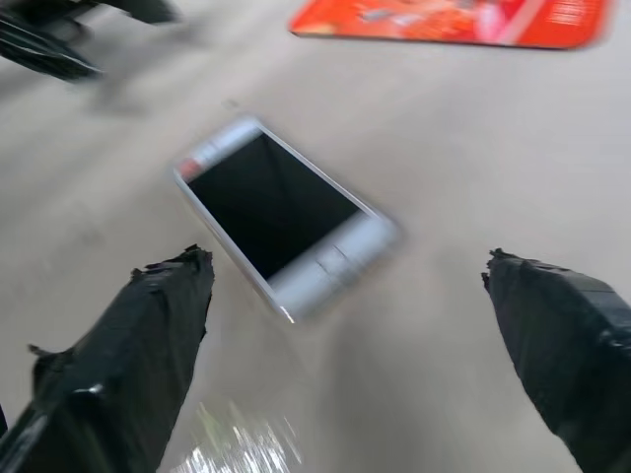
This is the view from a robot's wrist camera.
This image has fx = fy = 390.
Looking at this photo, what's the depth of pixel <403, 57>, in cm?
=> 24 centimetres
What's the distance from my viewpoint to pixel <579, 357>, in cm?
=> 6 centimetres
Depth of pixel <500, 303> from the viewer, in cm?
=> 9 centimetres
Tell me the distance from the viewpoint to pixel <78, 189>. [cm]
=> 24 centimetres
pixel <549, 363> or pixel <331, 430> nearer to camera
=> pixel <549, 363>
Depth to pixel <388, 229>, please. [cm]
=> 16 centimetres
